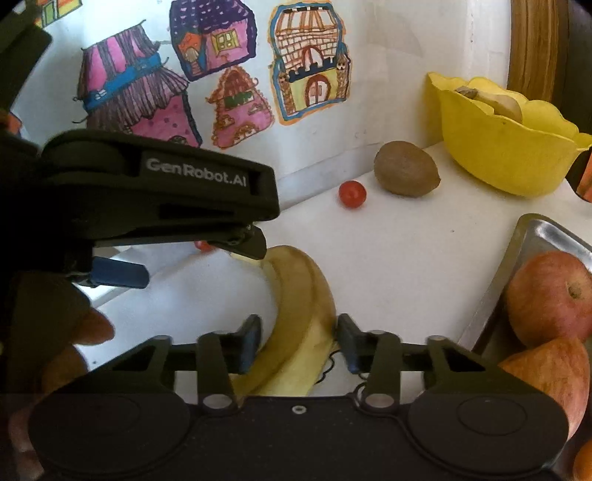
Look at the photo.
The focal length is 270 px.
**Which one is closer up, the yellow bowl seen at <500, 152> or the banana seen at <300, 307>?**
the banana

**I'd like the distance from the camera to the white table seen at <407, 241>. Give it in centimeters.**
around 21.9cm

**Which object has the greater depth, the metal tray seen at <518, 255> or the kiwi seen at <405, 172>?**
the kiwi

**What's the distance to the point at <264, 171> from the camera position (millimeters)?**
around 93mm

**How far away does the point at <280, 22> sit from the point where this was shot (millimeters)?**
around 151mm

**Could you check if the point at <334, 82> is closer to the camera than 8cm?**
no

